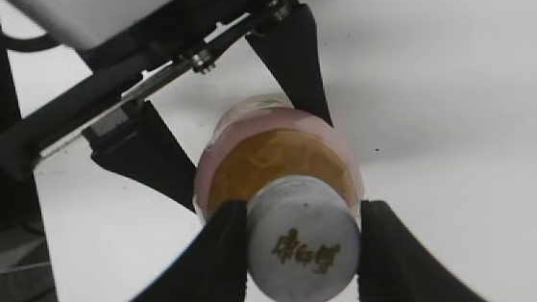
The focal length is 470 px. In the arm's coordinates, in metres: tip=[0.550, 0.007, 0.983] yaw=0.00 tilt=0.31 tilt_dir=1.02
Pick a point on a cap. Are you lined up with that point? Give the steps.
Cap: at (303, 252)
Going straight down, the gripper lands at: (305, 237)
Gap right in the picture ≈ -0.002 m
Gap up in the picture ≈ 0.000 m
Picture right, in the arm's axes = (cos(yaw), sin(yaw)) = (cos(0.00), sin(0.00)) = (1.000, 0.000)
Picture up, in the arm's axes = (-sin(yaw), cos(yaw)) = (0.000, 1.000)
Move = gap right * picture right + gap up * picture up = -0.002 * (1.000, 0.000) + 0.000 * (0.000, 1.000) = (-0.002, 0.000) m
Target = tip + move = (0.550, 0.007) + (-0.002, 0.000) = (0.548, 0.007) m
Distance to move = sqrt((-0.002)^2 + 0.000^2) = 0.002 m
Lined up (within 0.02 m)? 0.002 < 0.02, so yes
